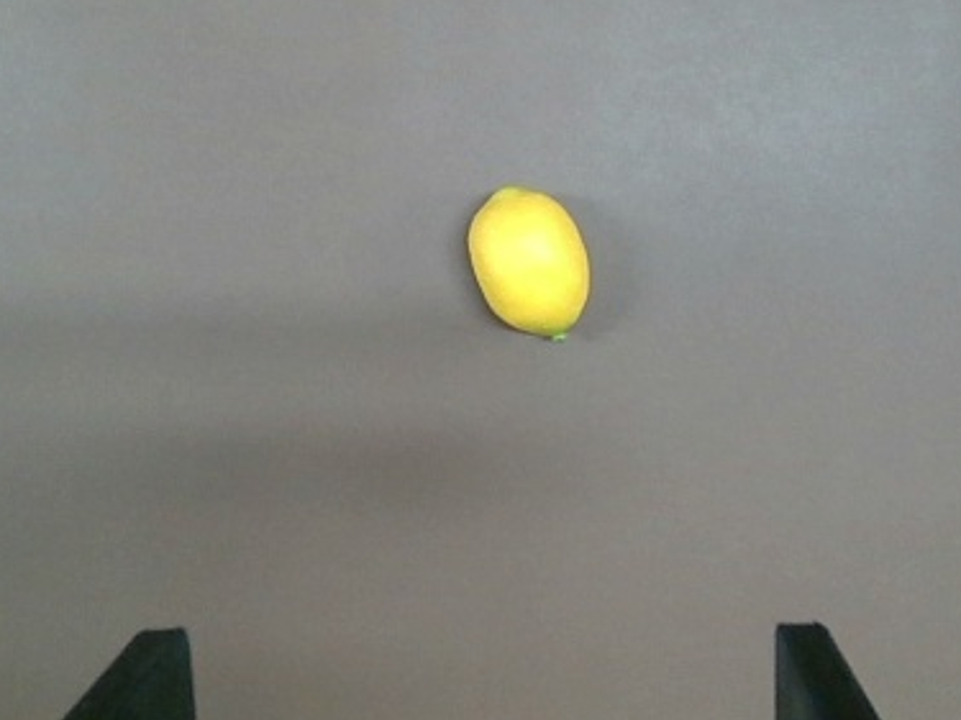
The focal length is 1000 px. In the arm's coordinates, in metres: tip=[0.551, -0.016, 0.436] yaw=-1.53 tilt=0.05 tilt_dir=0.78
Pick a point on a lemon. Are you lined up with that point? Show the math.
Lemon: pixel (526, 247)
Spot straight below the gripper: (551, 329)
Gap right in the picture ≈ -0.013 m
Gap up in the picture ≈ 0.047 m
Picture right, in the arm's axes = (cos(yaw), sin(yaw)) = (cos(-1.53), sin(-1.53)) = (0.041, -0.999)
Picture up, in the arm's axes = (-sin(yaw), cos(yaw)) = (0.999, 0.041)
Move = gap right * picture right + gap up * picture up = -0.013 * (0.041, -0.999) + 0.047 * (0.999, 0.041) = (0.046, 0.015) m
Goal = tip + move = (0.551, -0.016) + (0.046, 0.015) = (0.597, -0.001) m
Length of the move = sqrt(0.046^2 + 0.015^2) = 0.048 m
Lined up (within 0.02 m)? 0.048 >= 0.02, so no
